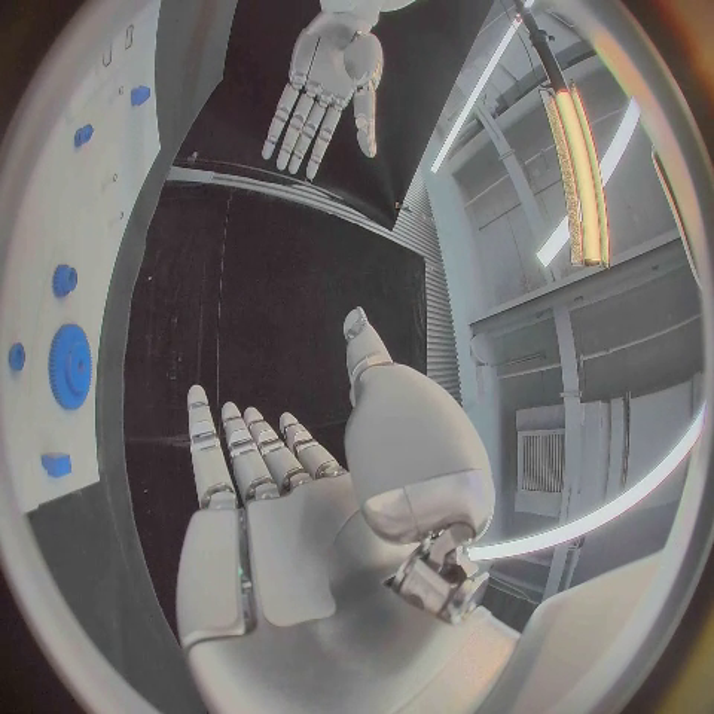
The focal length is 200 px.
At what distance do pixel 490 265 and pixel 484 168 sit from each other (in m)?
1.083

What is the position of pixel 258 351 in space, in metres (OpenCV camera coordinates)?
(-0.301, -0.012, 0.615)

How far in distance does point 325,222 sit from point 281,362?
51.8cm

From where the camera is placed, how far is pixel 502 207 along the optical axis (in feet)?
5.896

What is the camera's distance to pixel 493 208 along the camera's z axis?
1875 mm

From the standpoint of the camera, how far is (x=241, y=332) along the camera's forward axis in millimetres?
595

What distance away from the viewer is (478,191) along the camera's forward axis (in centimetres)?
193.2

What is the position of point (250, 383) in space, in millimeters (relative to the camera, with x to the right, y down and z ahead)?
(-318, 68, 593)

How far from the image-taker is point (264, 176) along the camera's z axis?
71.8cm

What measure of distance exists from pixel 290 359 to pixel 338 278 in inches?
12.94

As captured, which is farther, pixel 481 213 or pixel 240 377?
pixel 481 213

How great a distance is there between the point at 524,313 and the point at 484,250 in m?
0.968

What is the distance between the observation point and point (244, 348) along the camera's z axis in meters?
0.595

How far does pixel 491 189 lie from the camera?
1.816 meters

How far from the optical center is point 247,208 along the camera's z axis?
64.0 cm

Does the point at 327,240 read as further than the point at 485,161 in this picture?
No

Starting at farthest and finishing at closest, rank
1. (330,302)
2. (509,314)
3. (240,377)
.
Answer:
(509,314), (330,302), (240,377)
